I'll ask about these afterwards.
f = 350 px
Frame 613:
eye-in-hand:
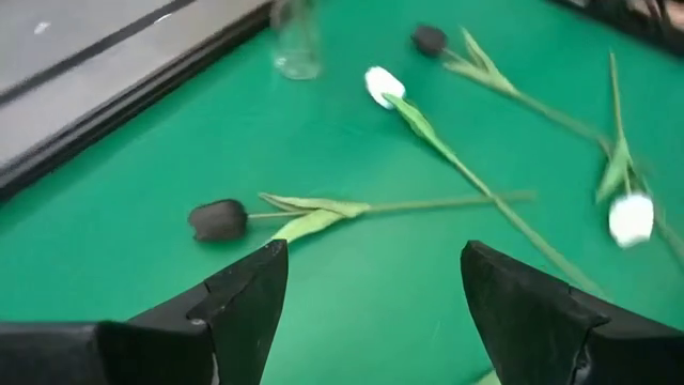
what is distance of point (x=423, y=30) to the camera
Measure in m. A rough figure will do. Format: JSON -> {"estimate_m": 0.46}
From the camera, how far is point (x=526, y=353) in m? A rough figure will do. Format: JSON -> {"estimate_m": 0.08}
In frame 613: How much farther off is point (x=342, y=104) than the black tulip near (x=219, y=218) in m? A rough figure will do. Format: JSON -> {"estimate_m": 0.12}
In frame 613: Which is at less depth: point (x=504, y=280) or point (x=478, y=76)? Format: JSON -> {"estimate": "point (x=504, y=280)"}
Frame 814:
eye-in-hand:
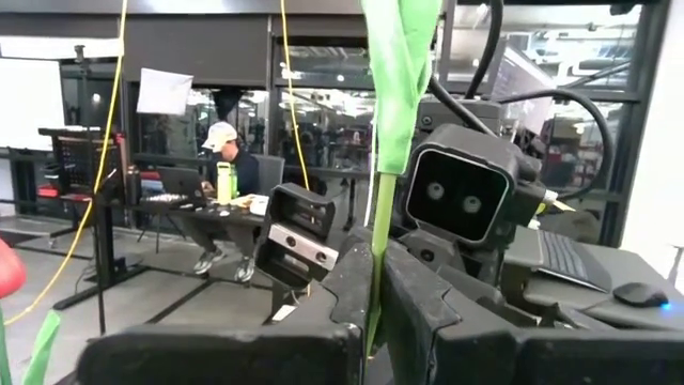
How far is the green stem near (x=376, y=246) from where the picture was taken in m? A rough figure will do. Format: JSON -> {"estimate_m": 0.10}
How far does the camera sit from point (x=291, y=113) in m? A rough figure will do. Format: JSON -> {"estimate_m": 3.55}
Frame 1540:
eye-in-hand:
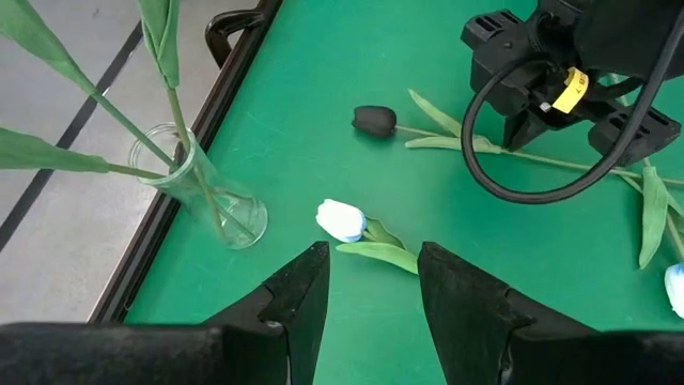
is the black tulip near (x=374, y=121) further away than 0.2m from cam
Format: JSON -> {"estimate": true}
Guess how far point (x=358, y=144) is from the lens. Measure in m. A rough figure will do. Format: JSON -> {"estimate_m": 0.39}
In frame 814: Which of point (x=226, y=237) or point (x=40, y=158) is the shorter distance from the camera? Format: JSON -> {"estimate": "point (x=226, y=237)"}
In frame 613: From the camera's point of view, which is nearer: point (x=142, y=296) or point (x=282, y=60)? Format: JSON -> {"estimate": "point (x=142, y=296)"}
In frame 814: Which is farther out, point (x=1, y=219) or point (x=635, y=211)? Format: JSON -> {"estimate": "point (x=1, y=219)"}
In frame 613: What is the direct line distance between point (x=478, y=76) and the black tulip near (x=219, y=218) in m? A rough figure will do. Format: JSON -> {"estimate_m": 0.37}
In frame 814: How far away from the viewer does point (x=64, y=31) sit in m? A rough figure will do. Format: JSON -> {"estimate_m": 4.07}
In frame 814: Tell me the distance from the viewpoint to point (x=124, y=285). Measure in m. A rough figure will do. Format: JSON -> {"estimate_m": 3.07}
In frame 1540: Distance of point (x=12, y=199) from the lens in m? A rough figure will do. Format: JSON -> {"estimate_m": 1.58}
